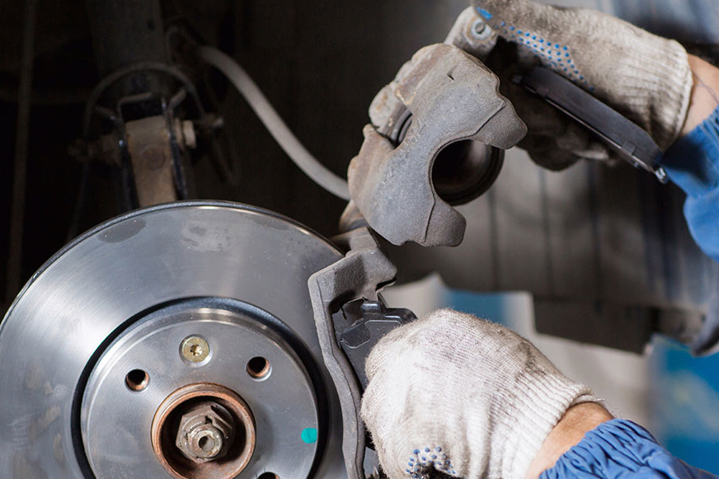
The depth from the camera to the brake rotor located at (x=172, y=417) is 646 millimetres.
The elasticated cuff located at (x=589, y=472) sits 586 millimetres from the camera.
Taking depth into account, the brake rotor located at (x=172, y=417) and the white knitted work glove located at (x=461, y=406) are 191 millimetres apart.
